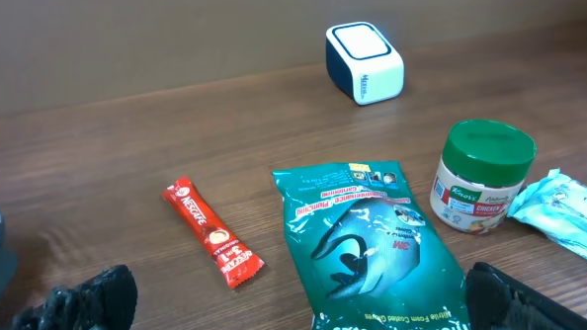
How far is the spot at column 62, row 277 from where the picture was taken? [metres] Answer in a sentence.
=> The camera is separated from the spot at column 62, row 277 by 0.288m.
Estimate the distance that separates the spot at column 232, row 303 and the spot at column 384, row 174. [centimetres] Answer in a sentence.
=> The distance separating the spot at column 232, row 303 and the spot at column 384, row 174 is roughly 19.4cm.
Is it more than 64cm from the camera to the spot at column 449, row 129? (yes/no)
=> No.
